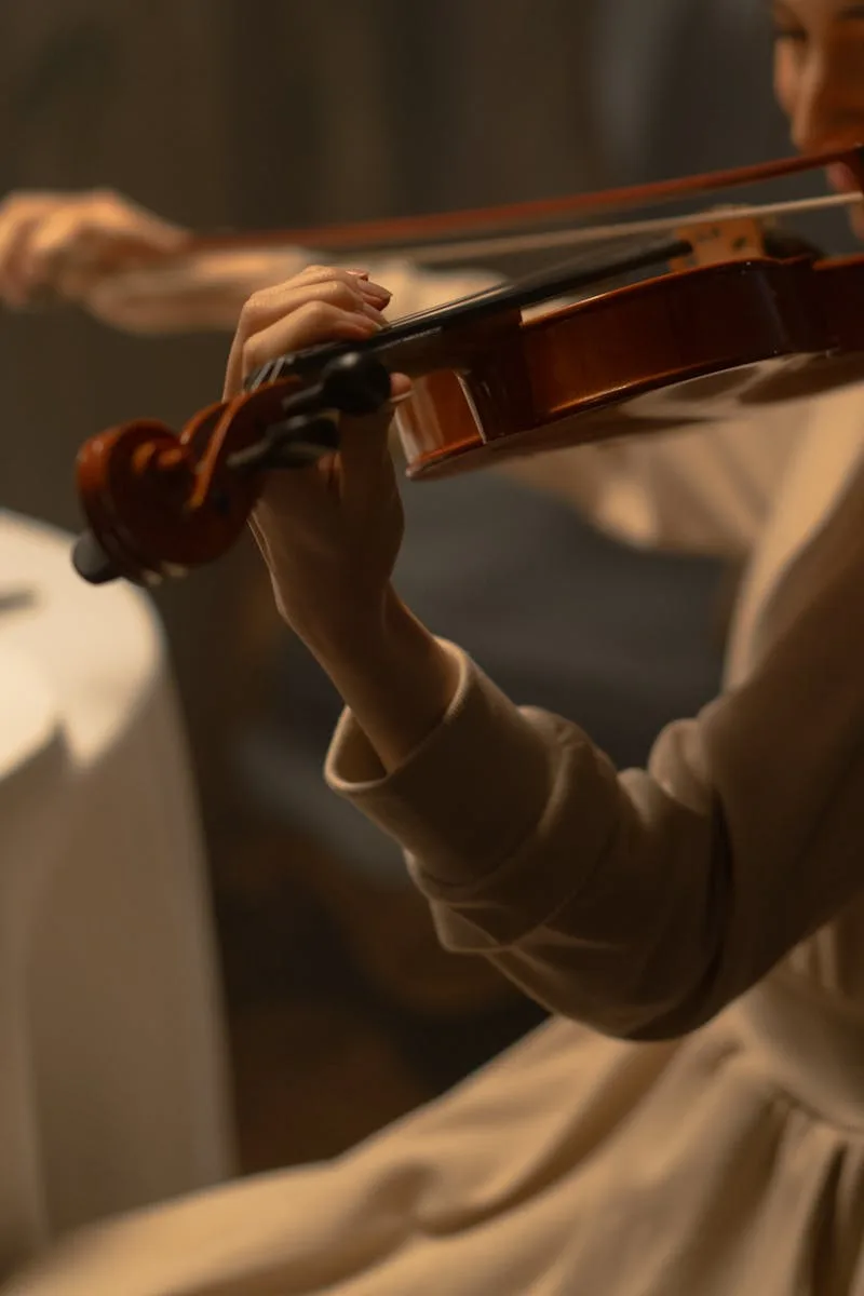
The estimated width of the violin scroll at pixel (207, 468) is 4.5 cm.
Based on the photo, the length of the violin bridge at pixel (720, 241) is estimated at 4.4 cm.
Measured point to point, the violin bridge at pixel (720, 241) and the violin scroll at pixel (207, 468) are 35.9 cm apart.
